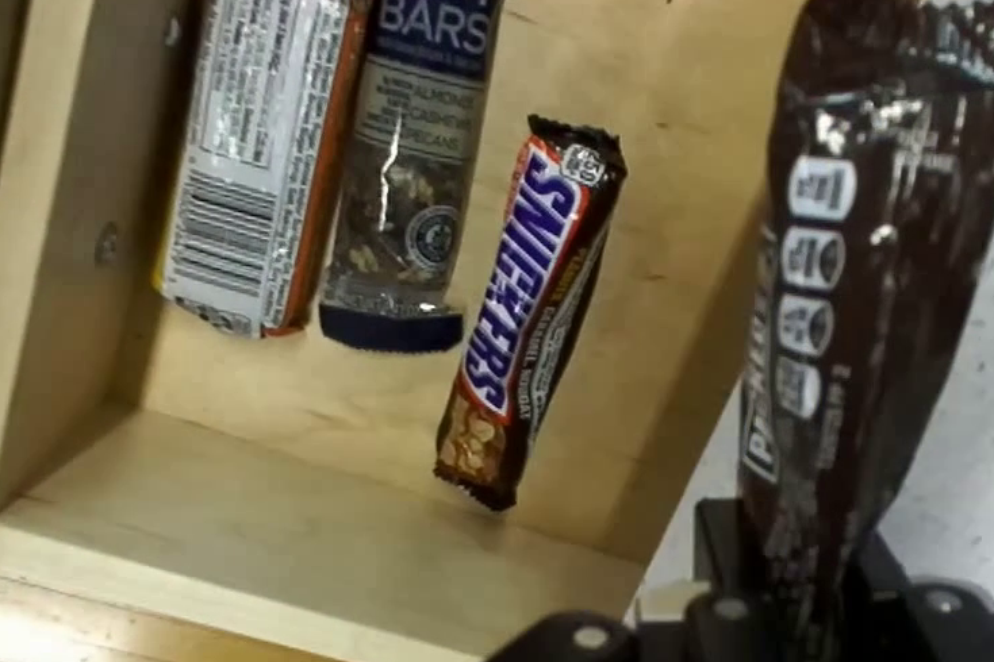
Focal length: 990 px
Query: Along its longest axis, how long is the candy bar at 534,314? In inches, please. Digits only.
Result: 4.8
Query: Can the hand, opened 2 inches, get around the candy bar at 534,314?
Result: Yes.
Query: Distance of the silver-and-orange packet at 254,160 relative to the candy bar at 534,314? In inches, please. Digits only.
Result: 3.5
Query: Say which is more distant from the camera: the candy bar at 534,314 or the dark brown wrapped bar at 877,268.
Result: candy bar
